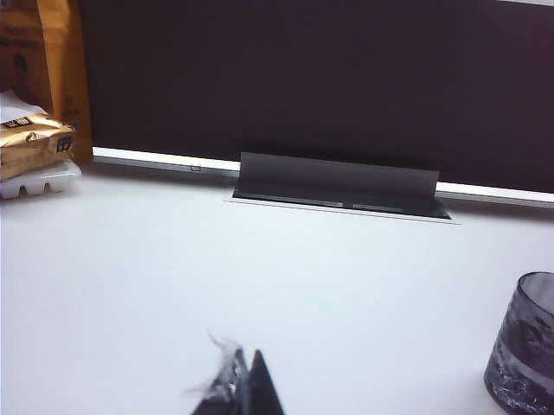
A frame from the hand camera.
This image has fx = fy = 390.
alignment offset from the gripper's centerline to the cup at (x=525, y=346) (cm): right: 19, down: 15
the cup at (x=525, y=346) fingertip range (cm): 28
